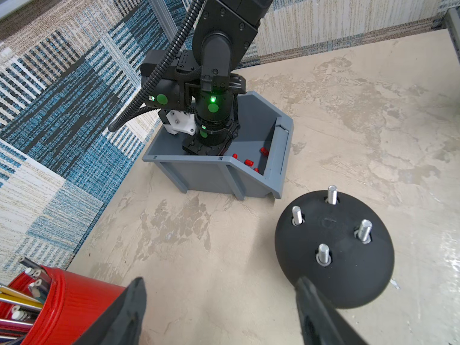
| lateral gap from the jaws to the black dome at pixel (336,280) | 4.1 in right. |
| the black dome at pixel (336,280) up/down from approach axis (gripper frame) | 3.0 in down. |
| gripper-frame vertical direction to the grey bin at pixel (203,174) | Down. |
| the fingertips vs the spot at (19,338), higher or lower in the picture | Higher. |
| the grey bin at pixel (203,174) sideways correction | 1.4 in left. |
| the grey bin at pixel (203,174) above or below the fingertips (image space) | Above. |
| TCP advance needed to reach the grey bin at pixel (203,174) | 10.3 in. |
